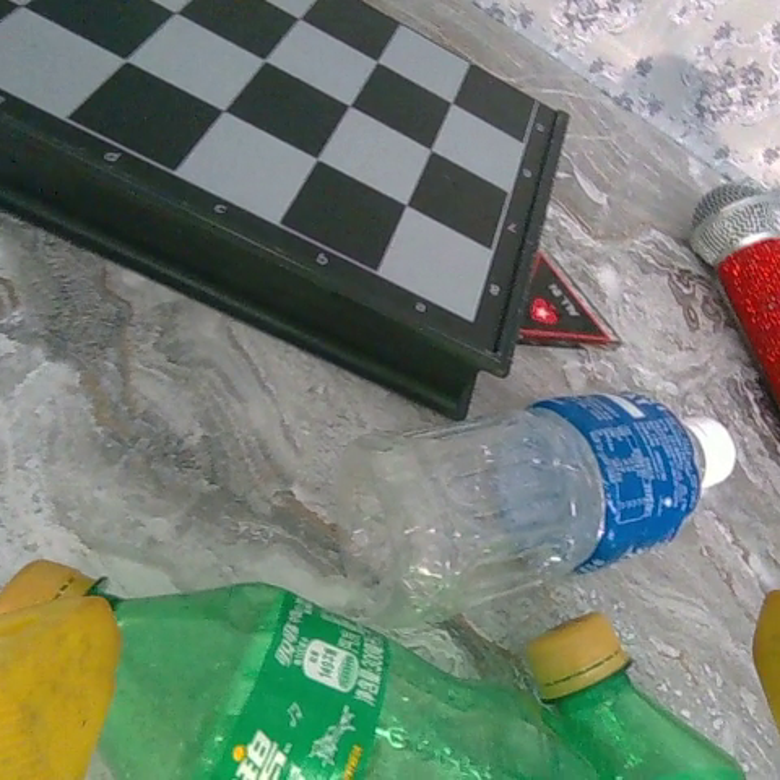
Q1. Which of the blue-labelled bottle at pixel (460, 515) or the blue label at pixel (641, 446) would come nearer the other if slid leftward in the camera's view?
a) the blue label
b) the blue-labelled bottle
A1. a) the blue label

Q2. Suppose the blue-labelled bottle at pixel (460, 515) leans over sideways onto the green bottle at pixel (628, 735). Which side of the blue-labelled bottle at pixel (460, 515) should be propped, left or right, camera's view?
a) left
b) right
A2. b) right

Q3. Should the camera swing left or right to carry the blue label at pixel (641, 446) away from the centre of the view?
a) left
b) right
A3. a) left

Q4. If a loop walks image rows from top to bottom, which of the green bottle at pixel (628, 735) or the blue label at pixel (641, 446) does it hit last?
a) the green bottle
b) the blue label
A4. a) the green bottle

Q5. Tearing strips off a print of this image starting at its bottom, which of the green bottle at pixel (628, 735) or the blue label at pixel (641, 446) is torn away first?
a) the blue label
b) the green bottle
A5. b) the green bottle

